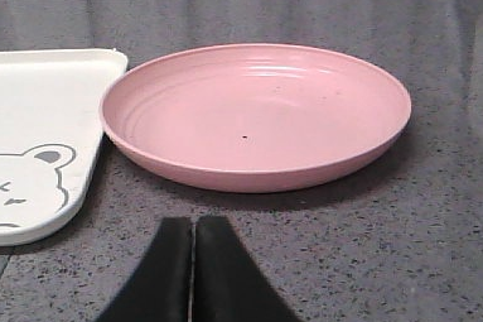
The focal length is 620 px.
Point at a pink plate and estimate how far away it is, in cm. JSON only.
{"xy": [233, 116], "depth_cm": 42.4}
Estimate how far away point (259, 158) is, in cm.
37.2
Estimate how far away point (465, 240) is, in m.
0.303
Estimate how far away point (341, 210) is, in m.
0.331
